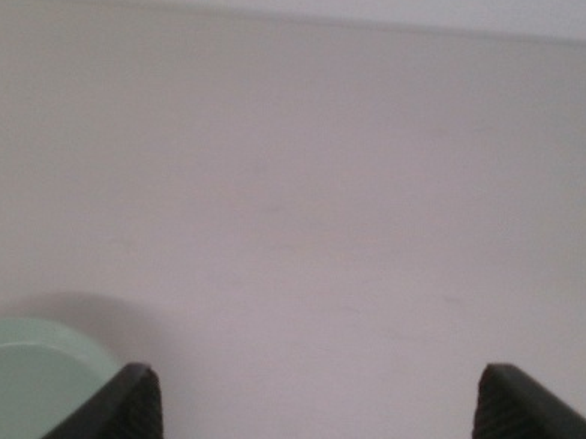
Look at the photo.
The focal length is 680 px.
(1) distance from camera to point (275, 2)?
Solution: 56.3 cm
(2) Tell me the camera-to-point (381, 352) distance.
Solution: 43.3 cm
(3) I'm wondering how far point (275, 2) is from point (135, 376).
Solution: 50.0 cm
